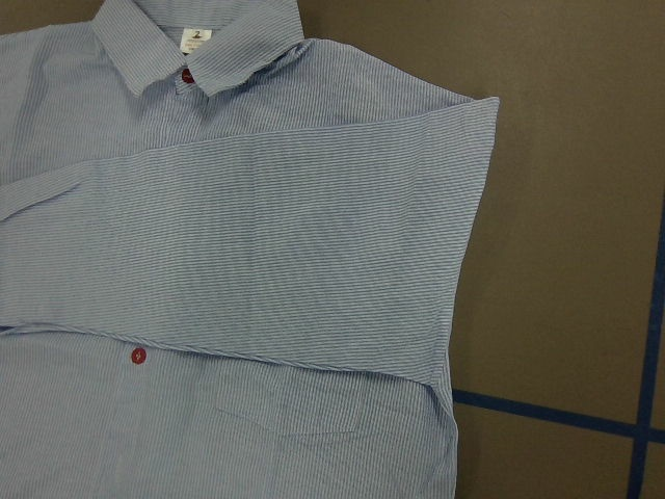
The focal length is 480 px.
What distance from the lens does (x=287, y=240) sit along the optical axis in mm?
382

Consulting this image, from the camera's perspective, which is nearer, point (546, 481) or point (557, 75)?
point (546, 481)

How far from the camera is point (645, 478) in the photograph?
13.77 inches

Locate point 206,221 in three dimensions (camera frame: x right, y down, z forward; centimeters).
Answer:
(-10.3, -2.1, 38.9)

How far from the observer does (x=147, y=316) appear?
0.382 meters

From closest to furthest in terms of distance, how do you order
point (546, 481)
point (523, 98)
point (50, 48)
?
point (546, 481)
point (523, 98)
point (50, 48)

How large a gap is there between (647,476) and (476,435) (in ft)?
0.414

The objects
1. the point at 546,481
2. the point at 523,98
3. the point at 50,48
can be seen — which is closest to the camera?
the point at 546,481

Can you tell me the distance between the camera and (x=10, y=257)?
402 millimetres

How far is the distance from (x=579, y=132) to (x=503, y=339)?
17.7 cm

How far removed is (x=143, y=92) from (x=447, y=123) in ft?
0.850

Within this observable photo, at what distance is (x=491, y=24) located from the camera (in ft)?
1.324

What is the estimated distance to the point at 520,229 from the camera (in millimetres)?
380

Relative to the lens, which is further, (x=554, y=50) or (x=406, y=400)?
(x=554, y=50)

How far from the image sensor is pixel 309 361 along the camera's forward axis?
0.364 meters

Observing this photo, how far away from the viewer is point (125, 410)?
0.380 metres

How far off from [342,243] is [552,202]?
16.9 cm

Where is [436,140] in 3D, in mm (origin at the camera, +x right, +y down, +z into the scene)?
(81, -84, 376)

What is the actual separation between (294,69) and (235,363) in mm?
249

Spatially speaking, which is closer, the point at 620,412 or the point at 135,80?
the point at 620,412

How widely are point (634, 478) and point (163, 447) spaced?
1.161ft

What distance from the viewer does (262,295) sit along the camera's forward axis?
37.7 centimetres

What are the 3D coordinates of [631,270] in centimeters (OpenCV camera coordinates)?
(22.9, 1.8, 36.9)
